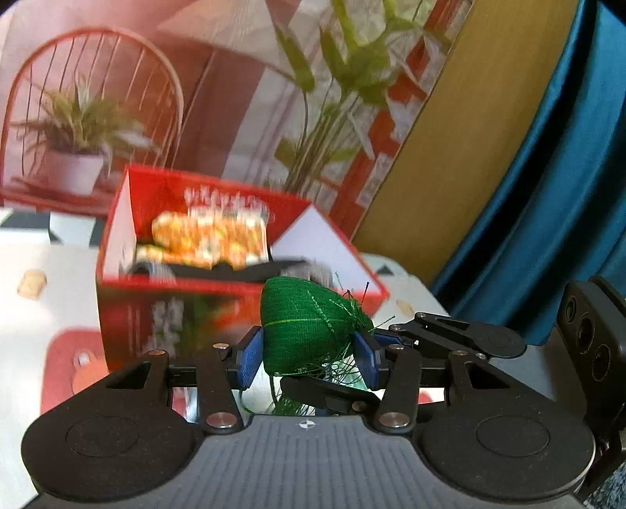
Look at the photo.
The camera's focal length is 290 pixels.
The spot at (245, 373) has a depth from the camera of 4 inches.
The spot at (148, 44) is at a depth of 13 inches.
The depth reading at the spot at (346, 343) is 5 inches.
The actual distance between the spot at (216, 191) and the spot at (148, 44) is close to 12 inches.
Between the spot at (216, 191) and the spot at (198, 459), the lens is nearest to the spot at (198, 459).
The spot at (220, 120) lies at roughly 19 inches from the camera.
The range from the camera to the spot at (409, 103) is 22 inches.
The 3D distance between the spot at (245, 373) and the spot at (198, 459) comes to 2 inches.
